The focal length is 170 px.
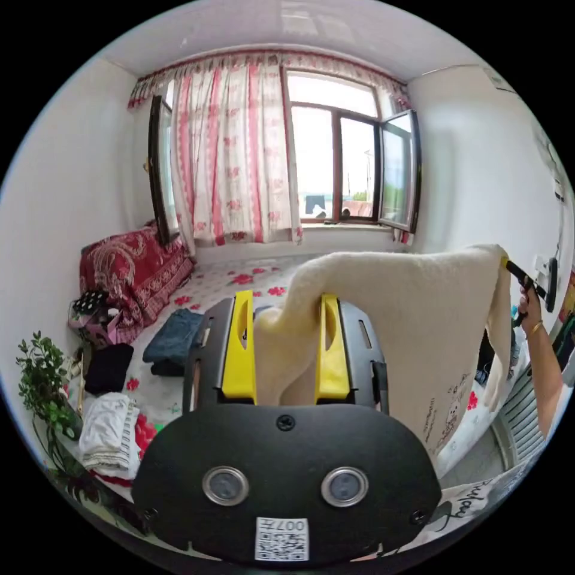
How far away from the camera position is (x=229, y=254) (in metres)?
1.791

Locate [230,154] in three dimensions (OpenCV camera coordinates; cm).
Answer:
(-59.2, -134.8, 127.8)

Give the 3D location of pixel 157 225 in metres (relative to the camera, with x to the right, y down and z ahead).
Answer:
(-1.153, -0.571, 1.125)

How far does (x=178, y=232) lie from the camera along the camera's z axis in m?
1.443

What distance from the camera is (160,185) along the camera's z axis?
3.292 ft

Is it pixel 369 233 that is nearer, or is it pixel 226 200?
pixel 226 200

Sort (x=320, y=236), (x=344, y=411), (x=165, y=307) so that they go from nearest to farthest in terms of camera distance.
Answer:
(x=344, y=411) < (x=165, y=307) < (x=320, y=236)

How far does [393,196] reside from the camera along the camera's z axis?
1762 millimetres

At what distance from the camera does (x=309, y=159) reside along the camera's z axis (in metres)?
1.640

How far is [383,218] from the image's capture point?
1.998m

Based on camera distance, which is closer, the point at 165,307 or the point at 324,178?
the point at 165,307

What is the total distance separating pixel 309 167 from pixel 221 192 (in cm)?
107.0

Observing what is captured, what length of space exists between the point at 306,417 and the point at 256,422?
1.7cm

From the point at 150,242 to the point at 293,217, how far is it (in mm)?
1395

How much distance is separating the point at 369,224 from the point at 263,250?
1.425 meters

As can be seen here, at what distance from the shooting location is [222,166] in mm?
1305

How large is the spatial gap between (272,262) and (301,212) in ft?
2.495

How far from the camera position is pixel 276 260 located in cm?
189.1

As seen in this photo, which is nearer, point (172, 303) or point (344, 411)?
point (344, 411)

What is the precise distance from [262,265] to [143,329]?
1.269 meters

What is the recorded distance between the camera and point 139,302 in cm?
88.6

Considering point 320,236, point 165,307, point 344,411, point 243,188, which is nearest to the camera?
point 344,411

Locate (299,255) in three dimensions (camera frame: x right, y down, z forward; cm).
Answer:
(10.5, -42.3, 195.0)
